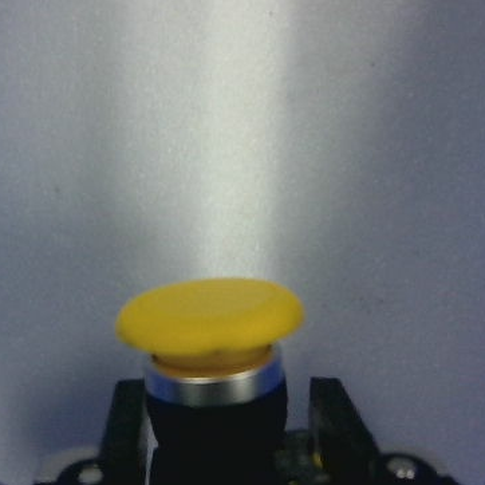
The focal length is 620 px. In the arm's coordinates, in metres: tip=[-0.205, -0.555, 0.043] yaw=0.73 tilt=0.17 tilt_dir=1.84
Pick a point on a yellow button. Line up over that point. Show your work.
Yellow button: at (223, 323)
Going straight down, the gripper lands at: (228, 417)
Error right in the image ~ -0.003 m
Error up in the image ~ 0.027 m
Image right, in the arm's axes = (cos(yaw), sin(yaw)) = (cos(0.73), sin(0.73)) = (0.745, 0.667)
Image up, in the arm's axes = (-sin(yaw), cos(yaw)) = (-0.667, 0.745)
Move = error right * image right + error up * image up = -0.003 * (0.745, 0.667) + 0.027 * (-0.667, 0.745) = (-0.020, 0.018) m
New position = tip + move = (-0.205, -0.555) + (-0.020, 0.018) = (-0.225, -0.537) m
Length of the move = sqrt((-0.020)**2 + 0.018**2) = 0.027 m
Lined up to begin with (within 0.02 m)? 0.027 >= 0.02, so no
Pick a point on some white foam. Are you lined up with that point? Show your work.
White foam: at (279, 78)
Going straight down, the gripper lands at: (228, 417)
Error right in the image ~ 0.019 m
Error up in the image ~ 0.090 m
Image right, in the arm's axes = (cos(yaw), sin(yaw)) = (cos(0.73), sin(0.73)) = (0.745, 0.667)
Image up, in the arm's axes = (-sin(yaw), cos(yaw)) = (-0.667, 0.745)
Move = error right * image right + error up * image up = 0.019 * (0.745, 0.667) + 0.090 * (-0.667, 0.745) = (-0.046, 0.080) m
New position = tip + move = (-0.205, -0.555) + (-0.046, 0.080) = (-0.251, -0.475) m
Length of the move = sqrt((-0.046)**2 + 0.080**2) = 0.092 m
Lined up (within 0.02 m)? 0.092 >= 0.02, so no
